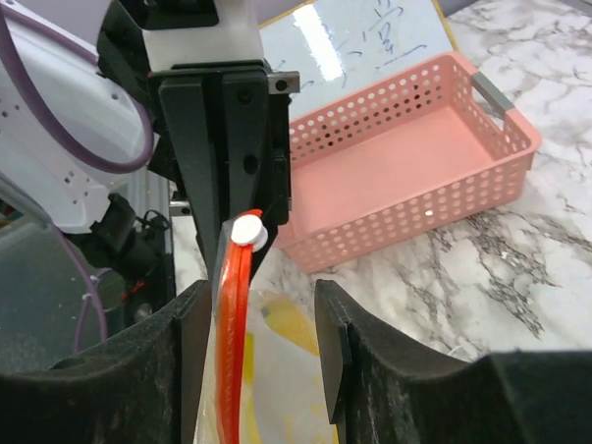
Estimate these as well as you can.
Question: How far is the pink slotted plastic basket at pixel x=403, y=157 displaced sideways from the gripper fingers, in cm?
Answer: 18 cm to the right

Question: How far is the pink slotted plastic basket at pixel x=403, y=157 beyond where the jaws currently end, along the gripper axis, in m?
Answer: 0.34 m

